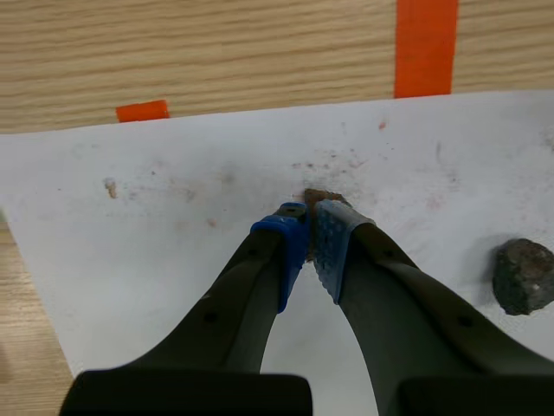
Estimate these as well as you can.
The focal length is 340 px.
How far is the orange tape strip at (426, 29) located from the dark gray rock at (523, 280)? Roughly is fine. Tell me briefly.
About 10 cm, straight-line.

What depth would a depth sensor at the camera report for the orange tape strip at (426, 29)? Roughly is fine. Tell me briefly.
11 cm, roughly.

